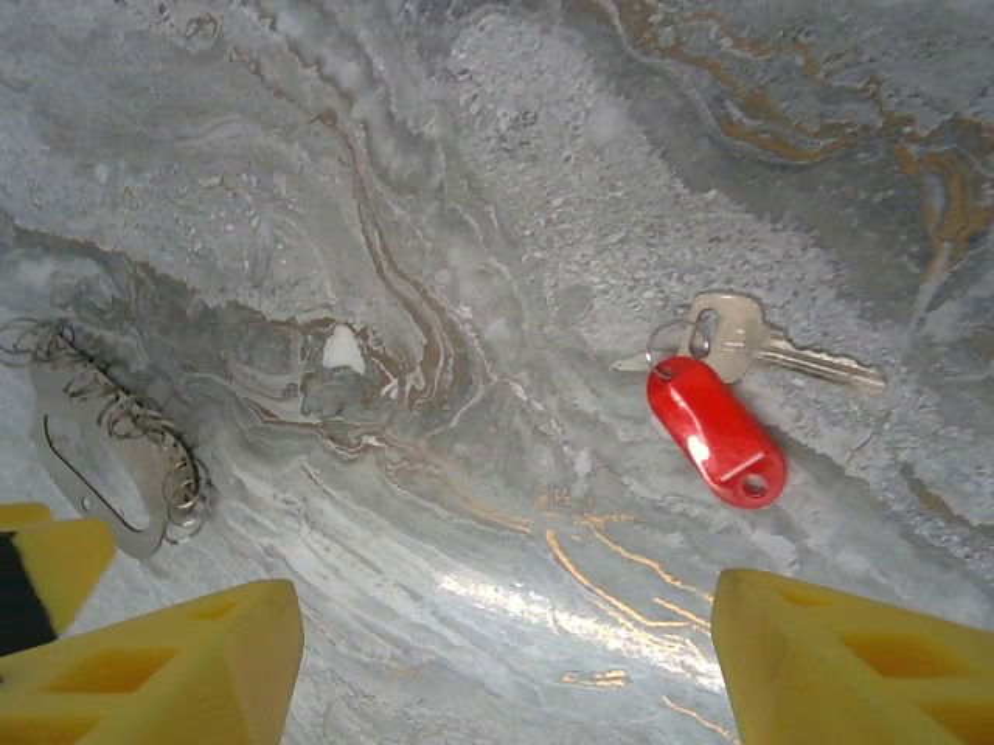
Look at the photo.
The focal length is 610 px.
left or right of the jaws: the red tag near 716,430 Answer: right
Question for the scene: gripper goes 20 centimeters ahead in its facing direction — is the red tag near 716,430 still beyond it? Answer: nope
